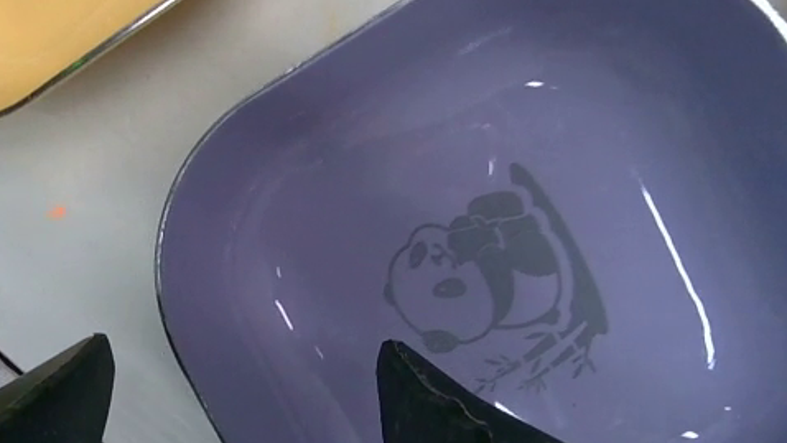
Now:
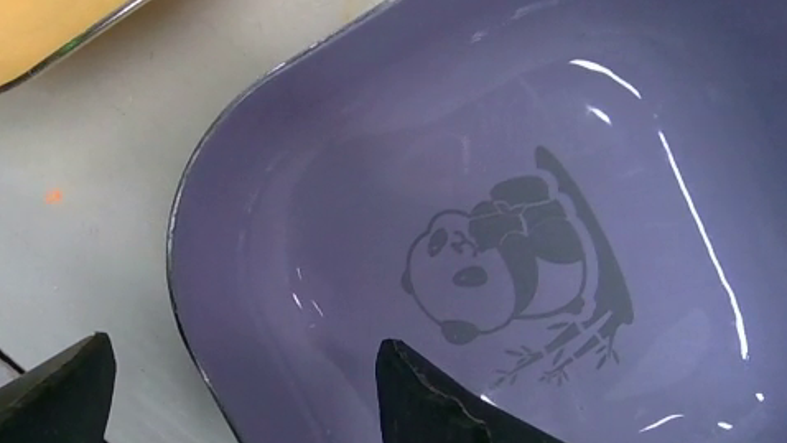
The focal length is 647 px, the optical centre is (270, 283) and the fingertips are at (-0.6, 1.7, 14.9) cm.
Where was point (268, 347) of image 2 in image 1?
[253, 354]
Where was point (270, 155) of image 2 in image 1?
[255, 172]
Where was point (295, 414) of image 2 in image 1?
[279, 418]
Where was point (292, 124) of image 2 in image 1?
[274, 142]
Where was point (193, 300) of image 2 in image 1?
[181, 309]
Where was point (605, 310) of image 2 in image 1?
[580, 321]
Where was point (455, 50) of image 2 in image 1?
[431, 70]
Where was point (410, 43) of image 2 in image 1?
[386, 65]
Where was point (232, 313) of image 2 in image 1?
[218, 321]
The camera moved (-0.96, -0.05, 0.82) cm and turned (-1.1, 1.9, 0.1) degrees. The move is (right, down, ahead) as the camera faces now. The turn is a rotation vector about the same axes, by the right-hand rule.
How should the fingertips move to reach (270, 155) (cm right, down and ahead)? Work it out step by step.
Same point in image 1: (255, 172)
Lens distortion: small
With the camera's turn undone = (255, 172) rotated by (1.1, -1.9, -0.1) degrees = (233, 159)
Shift in x = 233 − 270 = -37 px
Pixels from centre = 233 − 270 = -37 px
Depth = (focal length × move right − pixels from centre × move ahead) ÷ shift = (647 × (-0.96) − (-37) × 0.82) ÷ (-37) = (-621.12 − (-30.34)) ÷ (-37) = -590.78 ÷ (-37) = 16.0 cm
Right of the camera = (x − centre x) × depth ÷ focal length = (270 − 270) × 16.0 ÷ 647 = 0.0 cm
Down from the camera = (y − centre y) × depth ÷ focal length = (155 − 283) × 16.0 ÷ 647 = -3.2 cm
From the fingertips = (right, down, depth) − fingertips = (0.0, -3.2, 16.0) − (-0.6, 1.7, 14.9) = (0.6, -4.9, 1.1) cm
If I closed now, would that point be between the fingertips? no
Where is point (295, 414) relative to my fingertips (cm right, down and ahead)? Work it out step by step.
Same point in image 1: (279, 418)
Lens distortion: small
With the camera's turn undone = (279, 418) rotated by (1.1, -1.9, -0.1) degrees = (258, 405)
Shift in x = 258 − 295 = -37 px
Pixels from centre = 258 − 270 = -12 px
Depth = (focal length × move right − pixels from centre × move ahead) ÷ shift = (647 × (-0.96) − (-12) × 0.82) ÷ (-37) = (-621.12 − (-9.84)) ÷ (-37) = -611.28 ÷ (-37) = 16.5 cm
Right of the camera = (x − centre x) × depth ÷ focal length = (295 − 270) × 16.5 ÷ 647 = 0.6 cm
Down from the camera = (y − centre y) × depth ÷ focal length = (414 − 283) × 16.5 ÷ 647 = 3.3 cm
From the fingertips = (right, down, depth) − fingertips = (0.6, 3.3, 16.5) − (-0.6, 1.7, 14.9) = (1.2, 1.6, 1.6) cm
If I closed now, would that point be between the fingertips? no
